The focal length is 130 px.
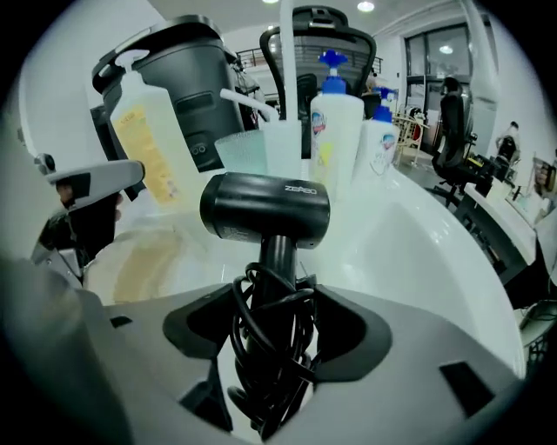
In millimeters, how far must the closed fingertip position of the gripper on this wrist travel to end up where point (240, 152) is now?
172

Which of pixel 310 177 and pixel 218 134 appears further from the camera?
pixel 218 134

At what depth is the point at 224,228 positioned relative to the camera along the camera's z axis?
107 mm

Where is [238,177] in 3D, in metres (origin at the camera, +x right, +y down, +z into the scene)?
(-0.034, -0.036, 0.108)

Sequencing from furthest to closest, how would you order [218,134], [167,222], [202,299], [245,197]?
[218,134] > [167,222] > [245,197] > [202,299]

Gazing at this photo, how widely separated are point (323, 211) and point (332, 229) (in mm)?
143

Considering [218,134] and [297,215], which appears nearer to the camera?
[297,215]

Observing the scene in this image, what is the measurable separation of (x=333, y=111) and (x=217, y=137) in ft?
1.358

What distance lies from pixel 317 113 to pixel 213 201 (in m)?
0.161

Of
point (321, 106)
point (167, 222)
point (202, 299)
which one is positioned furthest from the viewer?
point (167, 222)

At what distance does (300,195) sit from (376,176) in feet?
0.578

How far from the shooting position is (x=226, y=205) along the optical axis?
3.98 inches

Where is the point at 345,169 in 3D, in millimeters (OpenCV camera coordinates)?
(89, -67, 156)

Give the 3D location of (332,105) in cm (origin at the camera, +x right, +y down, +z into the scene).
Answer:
(6.2, -13.1, 11.6)

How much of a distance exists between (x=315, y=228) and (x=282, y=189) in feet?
0.137

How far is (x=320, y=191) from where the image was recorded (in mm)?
108

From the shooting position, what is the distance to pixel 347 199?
0.191 metres

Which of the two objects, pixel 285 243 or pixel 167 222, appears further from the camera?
pixel 167 222

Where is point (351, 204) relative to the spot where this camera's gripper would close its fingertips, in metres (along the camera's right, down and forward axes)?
(0.125, -0.077, 0.091)

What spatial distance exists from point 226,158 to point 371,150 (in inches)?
8.73

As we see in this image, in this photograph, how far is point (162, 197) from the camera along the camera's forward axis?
199mm

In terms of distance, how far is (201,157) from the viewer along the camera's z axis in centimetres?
40.1

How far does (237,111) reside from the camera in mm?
390

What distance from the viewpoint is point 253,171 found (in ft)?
0.643

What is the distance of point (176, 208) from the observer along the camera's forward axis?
0.217 metres

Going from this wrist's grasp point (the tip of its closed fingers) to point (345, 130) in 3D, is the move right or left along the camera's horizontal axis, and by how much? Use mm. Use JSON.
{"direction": "right", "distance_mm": 84}

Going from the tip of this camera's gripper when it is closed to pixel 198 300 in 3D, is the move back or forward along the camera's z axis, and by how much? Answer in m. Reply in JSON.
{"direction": "back", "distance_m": 0.039}
